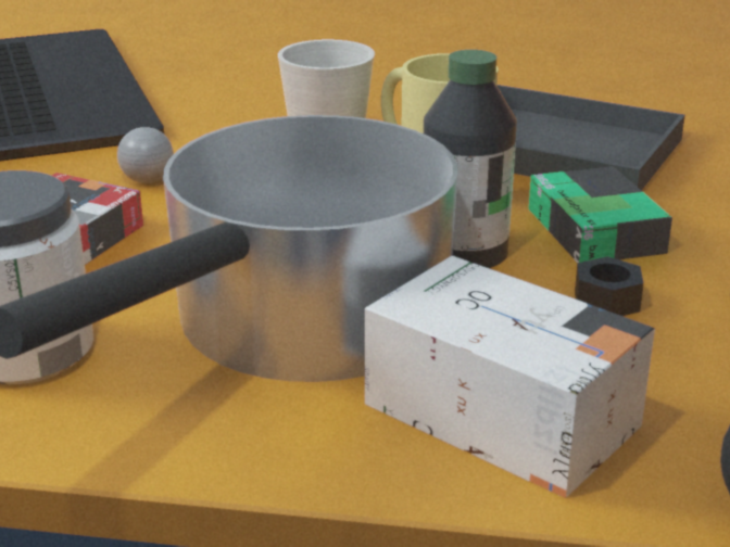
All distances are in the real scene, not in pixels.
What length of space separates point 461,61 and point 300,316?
0.20m

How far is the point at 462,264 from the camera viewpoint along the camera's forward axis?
637mm

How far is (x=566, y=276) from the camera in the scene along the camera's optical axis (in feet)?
2.47

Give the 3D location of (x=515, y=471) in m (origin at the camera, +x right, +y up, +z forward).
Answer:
(0.074, -0.097, 0.569)

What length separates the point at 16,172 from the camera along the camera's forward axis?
65.0 cm

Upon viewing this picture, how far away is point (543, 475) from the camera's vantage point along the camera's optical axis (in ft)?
1.83

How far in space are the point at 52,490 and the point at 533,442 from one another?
0.23 metres

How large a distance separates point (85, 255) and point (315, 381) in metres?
0.21

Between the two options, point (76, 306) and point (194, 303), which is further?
point (194, 303)

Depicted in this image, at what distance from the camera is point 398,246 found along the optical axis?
0.62 m

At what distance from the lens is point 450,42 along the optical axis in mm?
1207

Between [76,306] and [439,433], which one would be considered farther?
[439,433]

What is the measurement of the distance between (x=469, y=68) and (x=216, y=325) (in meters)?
0.22

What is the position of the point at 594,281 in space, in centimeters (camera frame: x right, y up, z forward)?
(13.9, -0.5, 70.4)

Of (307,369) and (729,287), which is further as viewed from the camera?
(729,287)

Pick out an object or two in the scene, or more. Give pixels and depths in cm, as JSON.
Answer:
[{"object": "box", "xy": [507, 371], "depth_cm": 54.8}, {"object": "nut", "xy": [609, 284], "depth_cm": 70.1}]

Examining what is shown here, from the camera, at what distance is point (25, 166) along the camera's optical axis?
0.92 m

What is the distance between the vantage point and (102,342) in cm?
68.0
